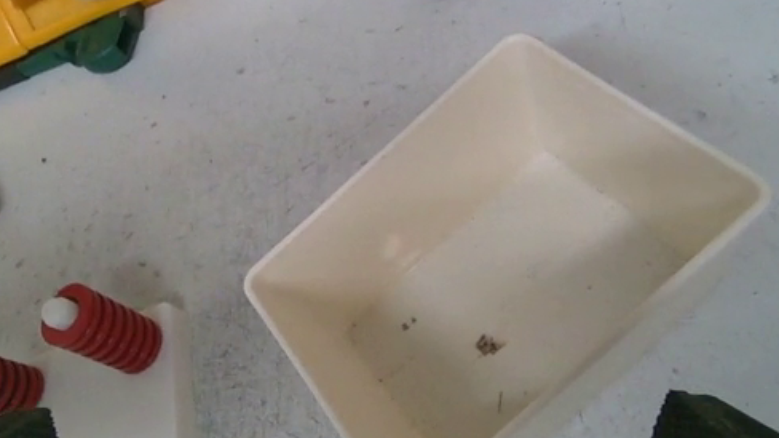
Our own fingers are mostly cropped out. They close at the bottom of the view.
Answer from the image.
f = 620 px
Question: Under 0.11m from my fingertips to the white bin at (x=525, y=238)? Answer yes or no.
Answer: no

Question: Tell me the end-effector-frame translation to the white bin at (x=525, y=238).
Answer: 0.078m right / 0.057m down / 0.170m forward

